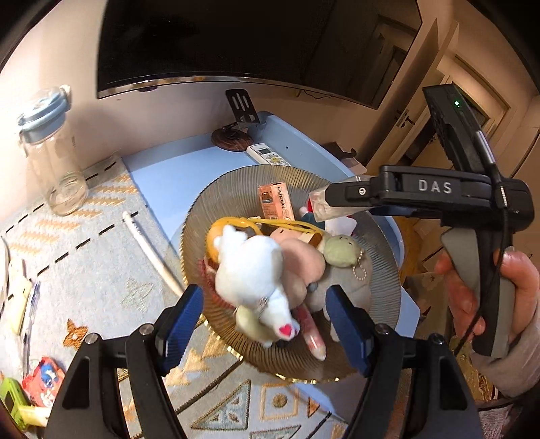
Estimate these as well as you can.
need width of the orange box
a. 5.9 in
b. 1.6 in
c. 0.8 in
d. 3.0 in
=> b
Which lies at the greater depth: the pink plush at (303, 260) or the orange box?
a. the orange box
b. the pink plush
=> a
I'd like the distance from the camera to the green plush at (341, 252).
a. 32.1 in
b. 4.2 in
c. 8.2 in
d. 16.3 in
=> c
